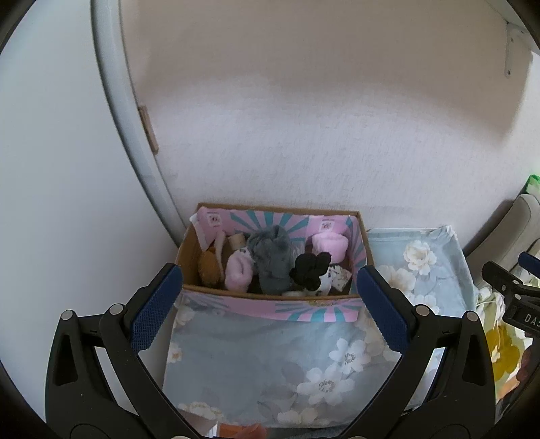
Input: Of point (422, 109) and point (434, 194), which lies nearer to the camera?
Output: point (422, 109)
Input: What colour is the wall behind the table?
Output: White
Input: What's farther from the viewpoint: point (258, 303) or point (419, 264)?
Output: point (419, 264)
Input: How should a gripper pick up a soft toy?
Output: Gently, around its body
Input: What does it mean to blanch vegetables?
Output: Boil briefly, then cool in ice water
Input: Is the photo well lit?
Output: Yes, it is bright enough to see the objects clearly, with some soft shadows on the wall.
